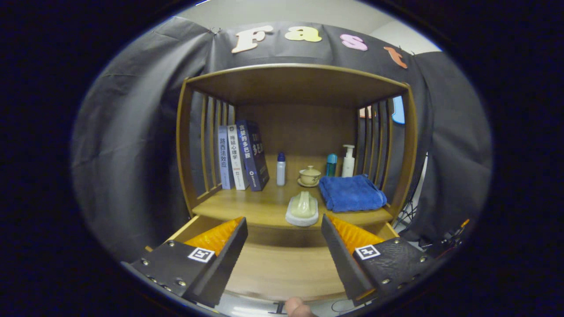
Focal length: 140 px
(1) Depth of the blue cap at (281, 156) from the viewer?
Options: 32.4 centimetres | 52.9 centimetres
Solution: 52.9 centimetres
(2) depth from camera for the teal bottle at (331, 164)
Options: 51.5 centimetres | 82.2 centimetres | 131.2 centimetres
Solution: 51.5 centimetres
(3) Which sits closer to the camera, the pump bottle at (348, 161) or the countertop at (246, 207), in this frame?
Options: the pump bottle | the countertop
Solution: the countertop
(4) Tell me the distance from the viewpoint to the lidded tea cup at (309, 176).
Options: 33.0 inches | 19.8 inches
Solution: 19.8 inches
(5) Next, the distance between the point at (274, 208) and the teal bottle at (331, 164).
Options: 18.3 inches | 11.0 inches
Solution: 11.0 inches
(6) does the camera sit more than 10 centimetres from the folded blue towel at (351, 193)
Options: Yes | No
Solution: Yes
